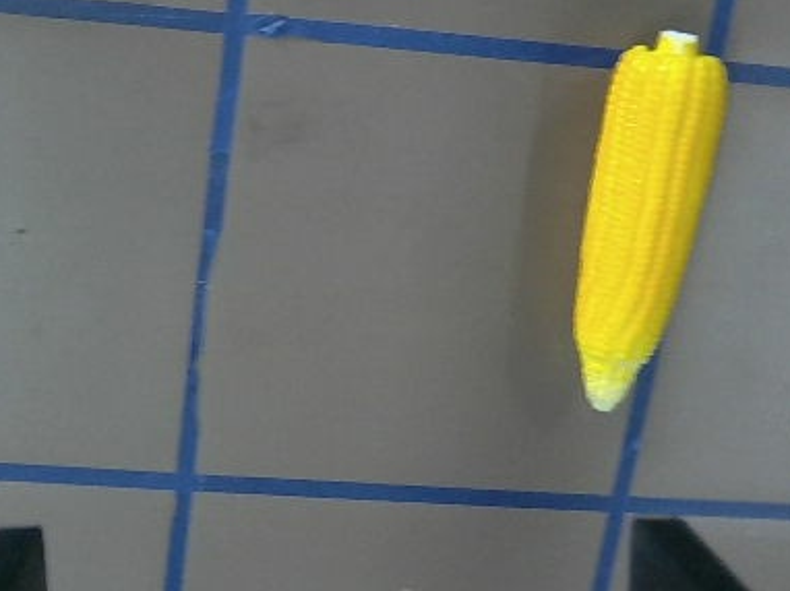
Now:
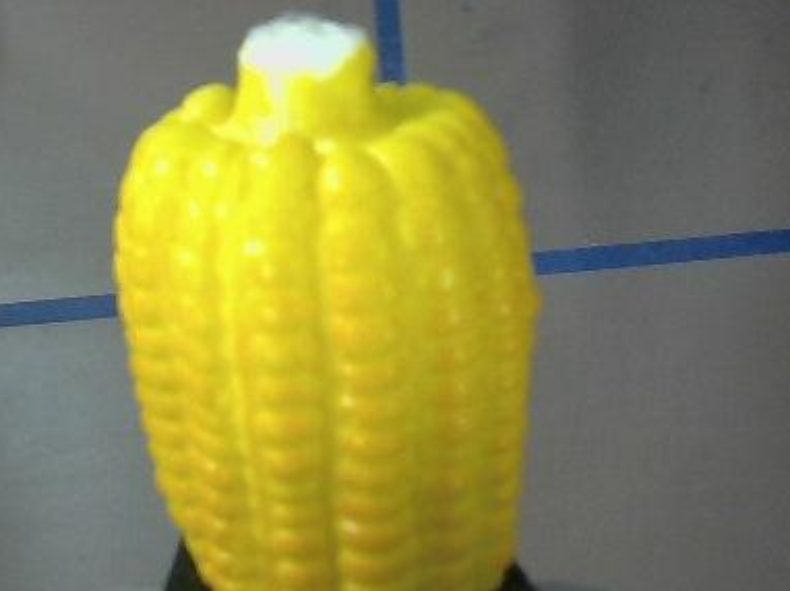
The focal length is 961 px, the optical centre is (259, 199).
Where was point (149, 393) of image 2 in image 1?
moved
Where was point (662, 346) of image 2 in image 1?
[438, 130]
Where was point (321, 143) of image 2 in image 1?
moved
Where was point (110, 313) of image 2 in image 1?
out of view
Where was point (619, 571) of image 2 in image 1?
[369, 325]
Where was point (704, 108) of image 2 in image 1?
out of view
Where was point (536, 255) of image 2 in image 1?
[346, 28]
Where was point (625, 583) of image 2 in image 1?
[372, 337]
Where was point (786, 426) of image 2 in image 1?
[529, 222]
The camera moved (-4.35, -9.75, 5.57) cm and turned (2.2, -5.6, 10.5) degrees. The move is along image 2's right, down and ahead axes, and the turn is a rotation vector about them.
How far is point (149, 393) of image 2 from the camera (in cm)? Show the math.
In image 1: it moved, so can't triangulate
Depth: about 11.4 cm
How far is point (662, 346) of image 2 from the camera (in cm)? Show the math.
In image 1: (438, 130)
Lens distortion: small
Without the rotation = (438, 130) rotated by (-2.2, 5.6, -10.5) degrees = (523, 125)
Parallax in y = 125 - 346 = -221 px
Pixels from centre = 125 - 199 = -74 px
Depth = (focal length * move down - pixels from centre * move ahead) / parallax = (961 * (-9.75) - (-74) * 5.57) / (-221) = (-9369.75 - (-412.18)) / (-221) = -8957.57 / (-221) = 40.5 cm
